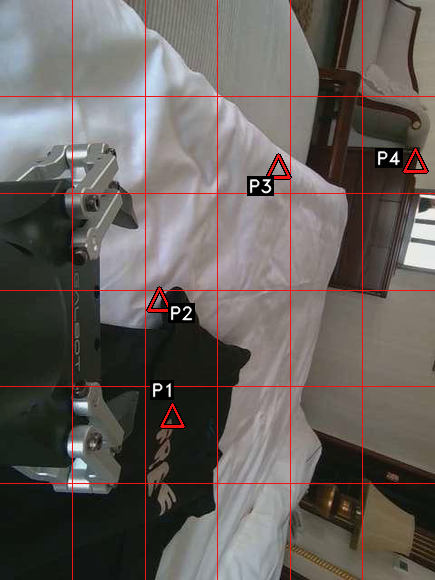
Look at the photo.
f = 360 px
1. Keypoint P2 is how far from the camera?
about 16.2 in
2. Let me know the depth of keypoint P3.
about 27.5 in
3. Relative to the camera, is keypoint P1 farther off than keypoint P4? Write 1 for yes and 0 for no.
0
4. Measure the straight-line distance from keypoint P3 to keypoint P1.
about 19.7 in
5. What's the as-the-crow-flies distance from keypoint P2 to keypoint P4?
about 113.6 in
